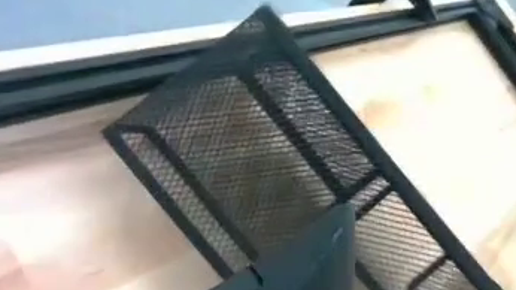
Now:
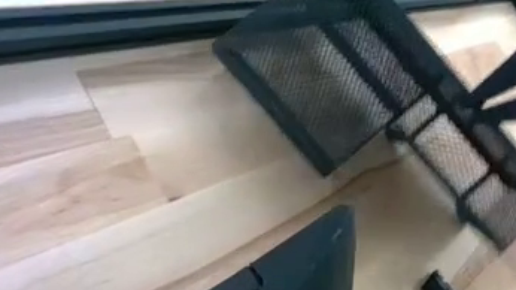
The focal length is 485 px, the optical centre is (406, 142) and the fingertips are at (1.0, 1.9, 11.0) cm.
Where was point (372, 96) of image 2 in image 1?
[310, 172]
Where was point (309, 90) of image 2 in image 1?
[228, 166]
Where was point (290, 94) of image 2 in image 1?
[205, 172]
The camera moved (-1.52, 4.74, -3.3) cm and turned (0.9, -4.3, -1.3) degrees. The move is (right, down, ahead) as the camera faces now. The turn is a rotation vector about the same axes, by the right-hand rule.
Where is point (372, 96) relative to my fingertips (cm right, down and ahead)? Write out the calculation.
Match in image 1: (310, 172)
Lens distortion: small
Without the rotation = (310, 172) rotated by (-0.9, 4.3, 1.3) degrees = (347, 178)
Parallax in y = 178 - 96 = 82 px
Pixels from centre = 178 - 142 = 36 px
Depth = (focal length × move down - pixels from centre × move ahead) / parallax = (485 × 4.74 - 36 × (-3.3)) / 82 = (2298.9 - (-118.8)) / 82 = 2417.7 / 82 = 29.5 cm
Right of the camera = (x - centre x) × depth / focal length = (372 - 406) × 29.5 / 485 = -2.1 cm
Down from the camera = (y - centre y) × depth / focal length = (96 - 142) × 29.5 / 485 = -2.8 cm
Offset = (right, down, depth) - fingertips = (-2.1, -2.8, 29.5) - (1.0, 1.9, 11.0) = (-3.1, -4.7, 18.5) cm
Between the fingers? no
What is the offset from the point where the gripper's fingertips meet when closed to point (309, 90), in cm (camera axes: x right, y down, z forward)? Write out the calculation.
Match in image 1: (228, 166)
Lens distortion: small
Without the rotation = (228, 166) rotated by (-0.9, 4.3, 1.3) degrees = (268, 169)
Parallax in y = 169 - 90 = 79 px
Pixels from centre = 169 - 142 = 27 px
Depth = (focal length × move down - pixels from centre × move ahead) / parallax = (485 × 4.74 - 27 × (-3.3)) / 79 = (2298.9 - (-89.1)) / 79 = 2388 / 79 = 30.2 cm
Right of the camera = (x - centre x) × depth / focal length = (309 - 406) × 30.2 / 485 = -6.0 cm
Down from the camera = (y - centre y) × depth / focal length = (90 - 142) × 30.2 / 485 = -3.2 cm
Offset = (right, down, depth) - fingertips = (-6.0, -3.2, 30.2) - (1.0, 1.9, 11.0) = (-7.0, -5.1, 19.2) cm
Between the fingers? no
